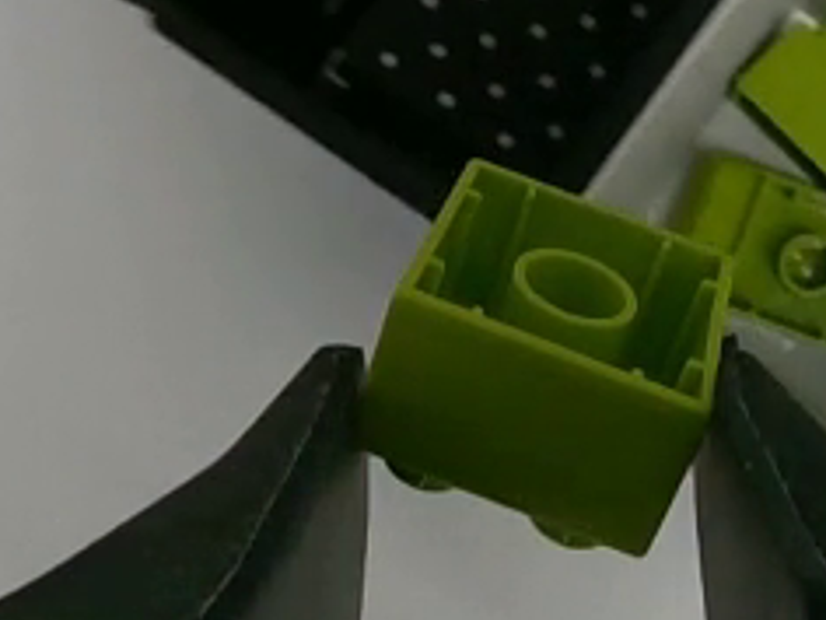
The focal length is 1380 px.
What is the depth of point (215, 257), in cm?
33.4
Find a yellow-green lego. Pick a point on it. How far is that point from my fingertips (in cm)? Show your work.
Where the fingertips would meet: pixel (534, 375), depth ≈ 14.9 cm
Yellow-green lego: pixel (547, 352), depth ≈ 12.6 cm
Forward = object depth - fingertip depth = 12.6 - 14.9 = -2.3 cm
Right of the fingertips ≈ 0.2 cm
Down from the fingertips ≈ -0.5 cm
Straight-line distance = √(forward² + right² + down²) = √((-2.3)² + 0.2² + (-0.5)²) = 2.4 cm
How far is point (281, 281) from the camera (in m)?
0.33
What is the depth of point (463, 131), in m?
0.33
